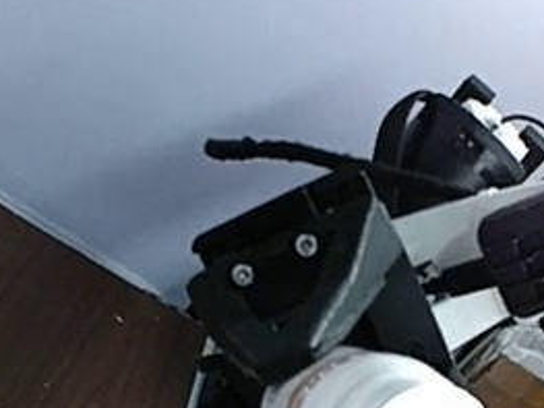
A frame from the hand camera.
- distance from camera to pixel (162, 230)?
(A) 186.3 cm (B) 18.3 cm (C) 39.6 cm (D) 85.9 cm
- D
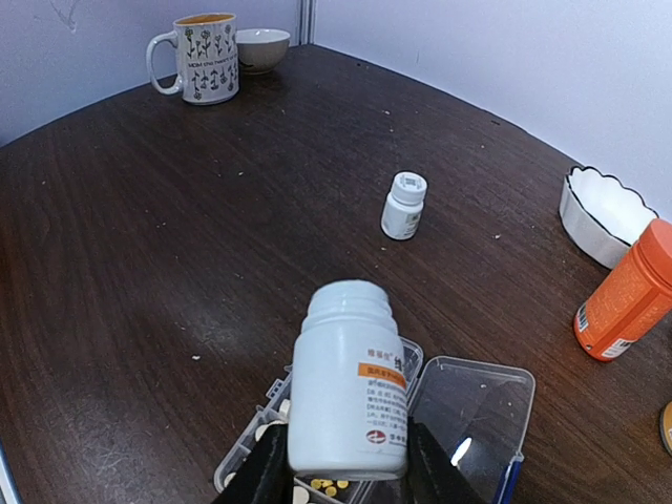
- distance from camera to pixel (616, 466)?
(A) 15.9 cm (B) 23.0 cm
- A
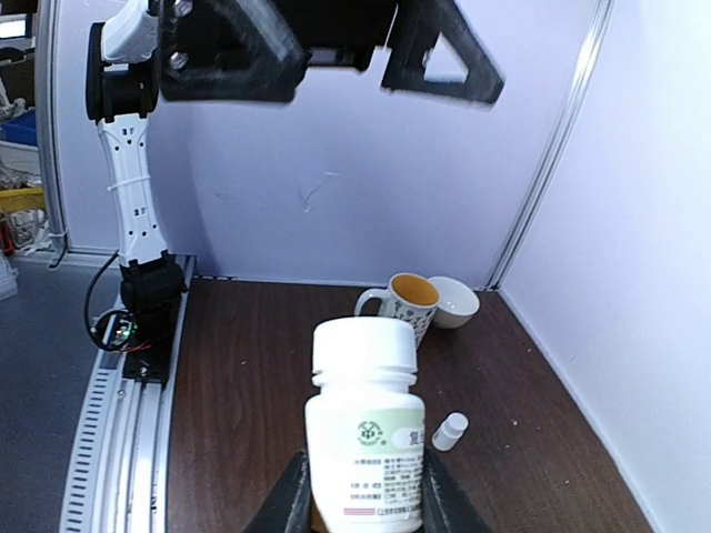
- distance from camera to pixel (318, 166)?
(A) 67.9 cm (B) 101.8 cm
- A
